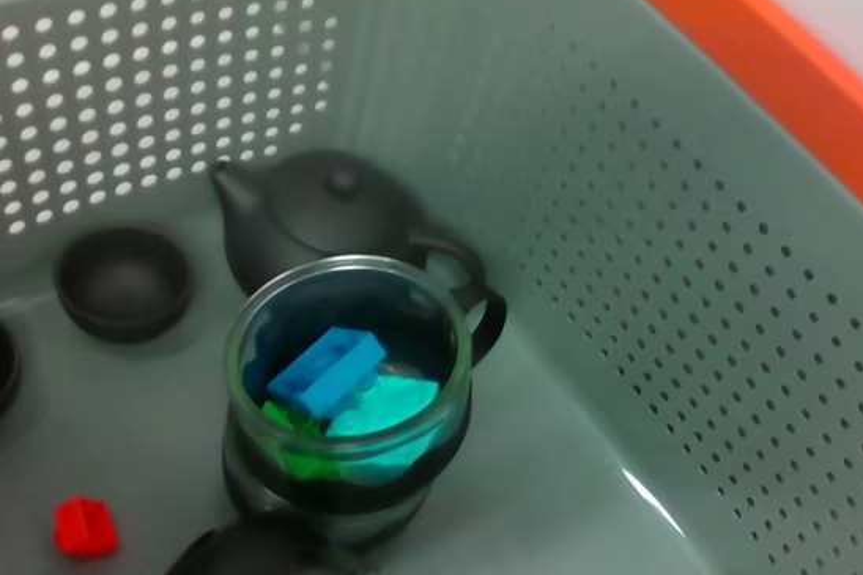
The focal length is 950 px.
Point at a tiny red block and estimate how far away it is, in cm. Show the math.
Location: (85, 525)
Edges: (86, 497), (86, 560)
Span in the image = 560 - 497 = 63 px
Physical span ~ 2.1 cm
Distance from the camera = focal length * physical span / span in the image = 950 * 2.1 / 63 = 31.7 cm
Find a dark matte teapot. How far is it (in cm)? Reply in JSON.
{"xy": [317, 216], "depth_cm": 36.8}
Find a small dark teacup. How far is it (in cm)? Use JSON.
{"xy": [123, 281], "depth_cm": 37.3}
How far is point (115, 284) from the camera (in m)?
0.371
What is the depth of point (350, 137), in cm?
42.0
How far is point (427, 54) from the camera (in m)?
0.377
